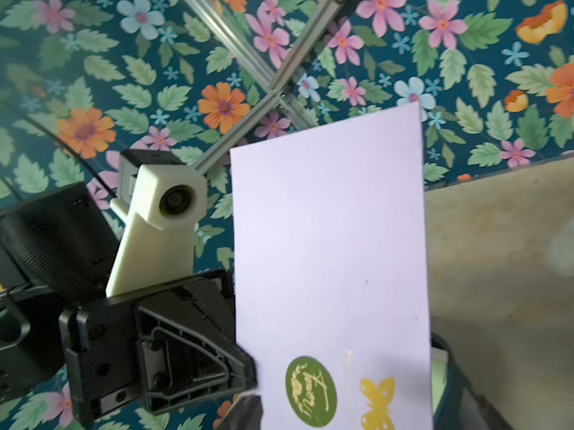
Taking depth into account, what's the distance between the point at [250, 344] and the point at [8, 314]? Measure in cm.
approximately 19.5 cm
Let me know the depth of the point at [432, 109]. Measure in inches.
approximately 22.7 in
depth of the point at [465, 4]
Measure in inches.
approximately 16.7 in
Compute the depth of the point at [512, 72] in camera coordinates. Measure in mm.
approximately 429 mm
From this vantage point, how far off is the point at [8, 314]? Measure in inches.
approximately 10.4 in
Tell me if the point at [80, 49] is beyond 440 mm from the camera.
yes
